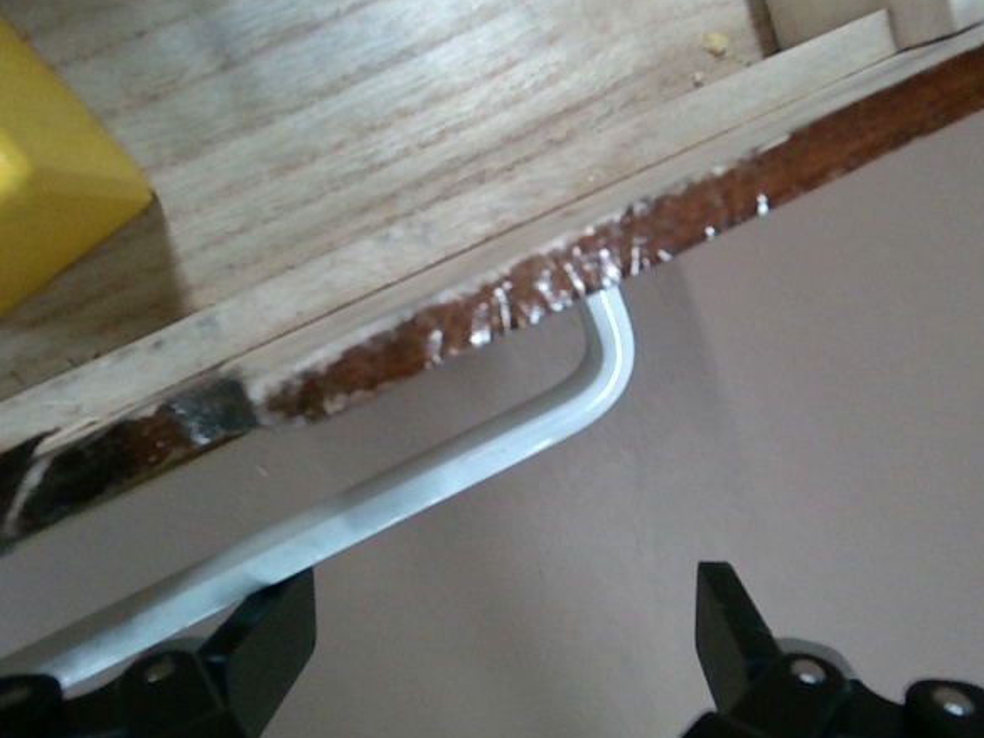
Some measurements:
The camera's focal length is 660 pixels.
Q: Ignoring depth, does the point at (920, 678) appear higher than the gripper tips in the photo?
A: No.
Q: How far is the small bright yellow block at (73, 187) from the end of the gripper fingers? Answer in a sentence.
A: The gap between the jaw tips and the small bright yellow block at (73, 187) is about 5.4 in.
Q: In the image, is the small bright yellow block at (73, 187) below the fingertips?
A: No.
